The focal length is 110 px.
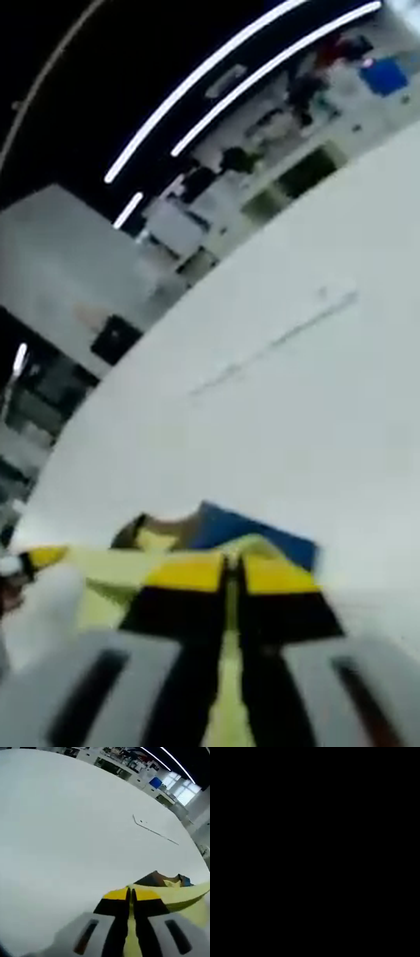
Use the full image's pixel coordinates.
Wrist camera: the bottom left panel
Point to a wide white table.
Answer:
[53, 826]

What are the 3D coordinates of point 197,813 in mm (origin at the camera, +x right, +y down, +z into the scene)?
(3415, -1452, 2723)

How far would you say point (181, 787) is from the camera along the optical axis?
3985 millimetres

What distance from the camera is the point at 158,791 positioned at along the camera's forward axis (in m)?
1.901

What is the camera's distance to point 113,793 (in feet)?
1.387

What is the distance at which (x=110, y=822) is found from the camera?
0.927 feet

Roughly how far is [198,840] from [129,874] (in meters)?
5.212

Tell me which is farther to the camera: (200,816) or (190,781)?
(190,781)

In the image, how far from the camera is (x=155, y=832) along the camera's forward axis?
1.239 ft

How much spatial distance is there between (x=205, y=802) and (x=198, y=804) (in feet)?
1.124

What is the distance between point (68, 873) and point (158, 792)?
255.2 centimetres

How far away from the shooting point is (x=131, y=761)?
3767 mm

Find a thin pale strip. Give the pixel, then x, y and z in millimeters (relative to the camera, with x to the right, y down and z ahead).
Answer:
(154, 832), at (187, -76, 375)

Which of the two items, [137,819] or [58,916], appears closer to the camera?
[58,916]

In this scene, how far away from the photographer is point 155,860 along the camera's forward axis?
272 millimetres

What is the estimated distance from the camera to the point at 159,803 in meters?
0.839

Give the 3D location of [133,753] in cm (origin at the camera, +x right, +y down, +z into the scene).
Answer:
(109.4, -496.0, 355.8)

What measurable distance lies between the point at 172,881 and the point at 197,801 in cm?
471.7

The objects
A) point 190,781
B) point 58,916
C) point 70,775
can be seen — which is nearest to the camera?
point 58,916
